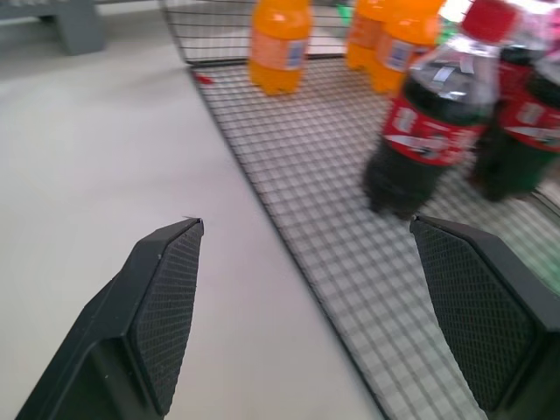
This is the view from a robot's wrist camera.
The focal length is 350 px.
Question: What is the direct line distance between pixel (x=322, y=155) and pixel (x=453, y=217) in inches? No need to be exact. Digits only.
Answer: 5

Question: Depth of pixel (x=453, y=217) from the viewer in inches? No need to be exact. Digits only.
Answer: 12

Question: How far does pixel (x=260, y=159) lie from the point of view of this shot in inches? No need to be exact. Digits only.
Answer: 12

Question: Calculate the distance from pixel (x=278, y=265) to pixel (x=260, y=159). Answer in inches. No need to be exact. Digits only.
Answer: 4

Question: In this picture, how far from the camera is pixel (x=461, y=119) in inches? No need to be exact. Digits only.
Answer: 8

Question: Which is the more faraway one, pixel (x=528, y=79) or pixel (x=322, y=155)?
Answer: pixel (x=322, y=155)

